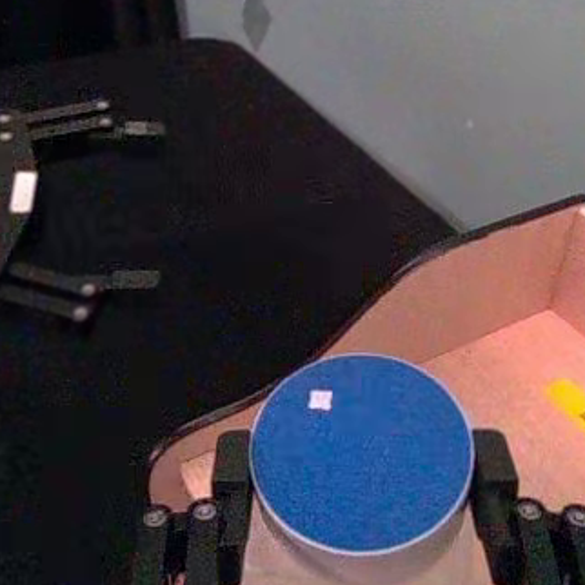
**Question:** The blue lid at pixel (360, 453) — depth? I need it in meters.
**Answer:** That's 0.148 m.

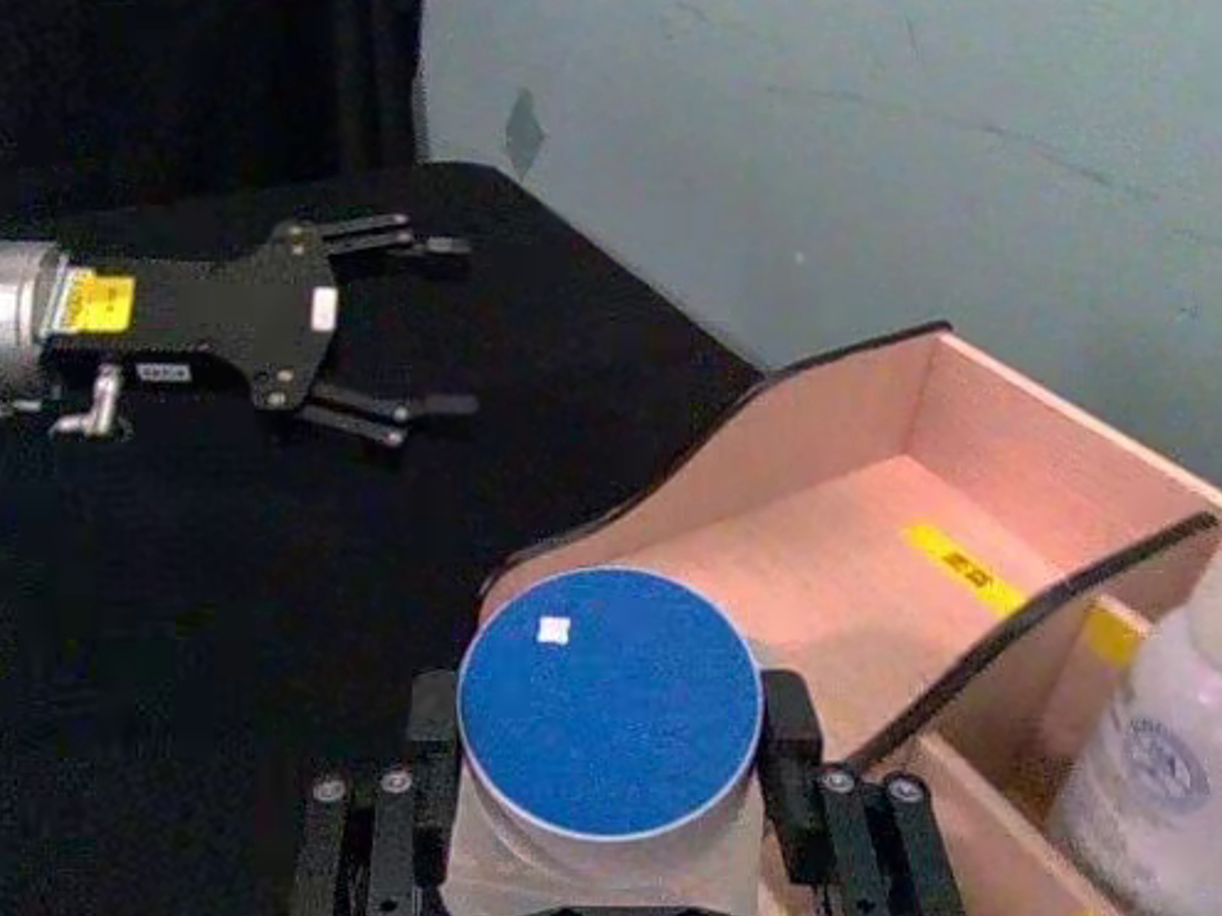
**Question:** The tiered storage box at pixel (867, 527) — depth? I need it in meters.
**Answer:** That's 0.342 m.

